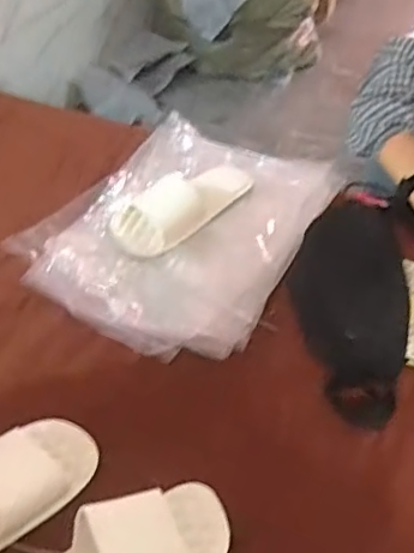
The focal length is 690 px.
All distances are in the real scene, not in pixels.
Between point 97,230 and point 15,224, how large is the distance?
14.4cm

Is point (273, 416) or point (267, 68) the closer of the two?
point (273, 416)

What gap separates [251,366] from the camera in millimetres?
800

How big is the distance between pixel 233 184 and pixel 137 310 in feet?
0.921

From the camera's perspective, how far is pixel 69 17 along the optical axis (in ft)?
7.785

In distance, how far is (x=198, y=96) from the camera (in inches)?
108.81

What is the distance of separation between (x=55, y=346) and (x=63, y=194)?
319 millimetres

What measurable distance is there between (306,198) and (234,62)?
1.874 meters

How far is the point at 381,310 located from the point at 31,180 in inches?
22.32

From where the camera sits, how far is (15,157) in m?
1.086

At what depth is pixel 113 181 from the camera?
40.24 inches

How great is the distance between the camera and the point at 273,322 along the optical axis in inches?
32.70

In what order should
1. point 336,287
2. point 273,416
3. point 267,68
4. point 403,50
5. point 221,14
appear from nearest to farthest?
1. point 273,416
2. point 336,287
3. point 403,50
4. point 221,14
5. point 267,68

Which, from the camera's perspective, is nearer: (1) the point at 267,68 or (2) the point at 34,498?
(2) the point at 34,498

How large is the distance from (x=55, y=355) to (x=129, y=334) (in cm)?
9.3

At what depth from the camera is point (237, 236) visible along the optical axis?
36.60 inches

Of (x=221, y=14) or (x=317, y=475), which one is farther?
(x=221, y=14)

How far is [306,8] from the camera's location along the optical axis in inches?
105.56

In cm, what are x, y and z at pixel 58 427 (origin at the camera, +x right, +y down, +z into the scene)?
(-16.3, 16.7, 76.4)

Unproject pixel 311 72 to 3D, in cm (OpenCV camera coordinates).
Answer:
(43.3, -84.3, 284.2)

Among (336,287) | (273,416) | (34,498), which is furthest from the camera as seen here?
(336,287)

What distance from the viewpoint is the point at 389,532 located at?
0.688 metres

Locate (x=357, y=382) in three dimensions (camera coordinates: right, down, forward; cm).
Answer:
(17.5, 12.3, 79.3)
